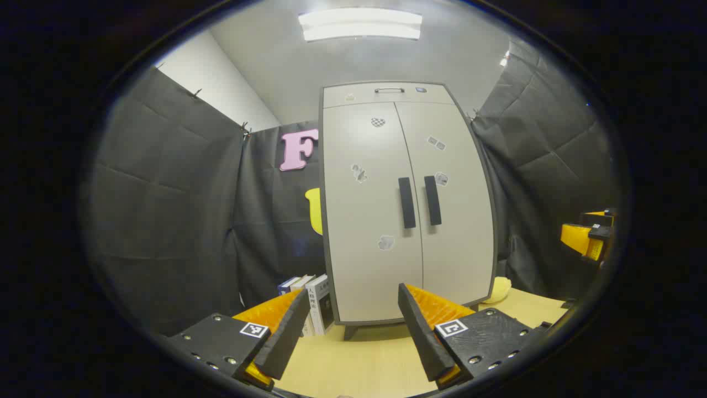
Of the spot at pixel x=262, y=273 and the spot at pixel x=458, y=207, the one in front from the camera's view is the spot at pixel x=458, y=207.
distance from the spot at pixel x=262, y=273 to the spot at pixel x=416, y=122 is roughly 1259 mm
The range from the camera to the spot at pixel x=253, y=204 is 1021 mm.
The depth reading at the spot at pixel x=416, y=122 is 521 mm.
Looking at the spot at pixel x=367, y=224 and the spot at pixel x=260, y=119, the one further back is the spot at pixel x=260, y=119.
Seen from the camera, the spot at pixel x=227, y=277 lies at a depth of 772 mm.
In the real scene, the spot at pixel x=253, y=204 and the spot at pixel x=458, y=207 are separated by 1108 mm, point to point.
